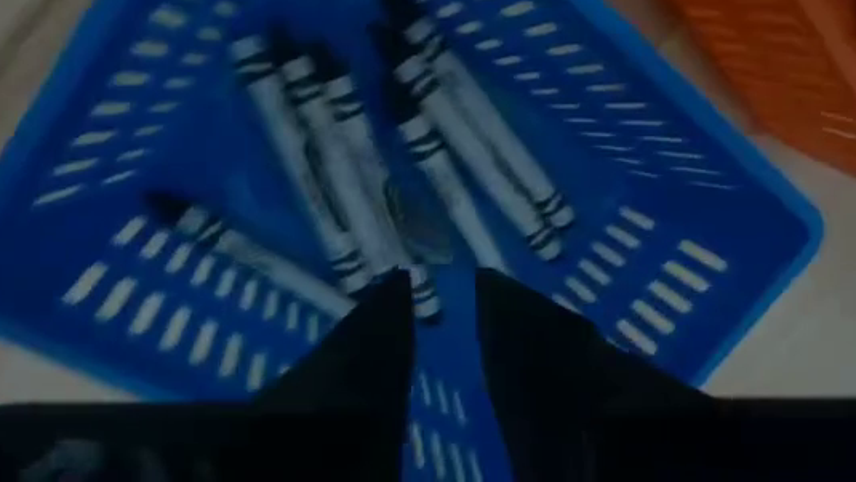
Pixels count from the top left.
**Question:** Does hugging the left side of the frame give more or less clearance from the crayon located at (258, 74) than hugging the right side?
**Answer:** less

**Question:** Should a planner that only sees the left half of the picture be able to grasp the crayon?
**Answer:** yes

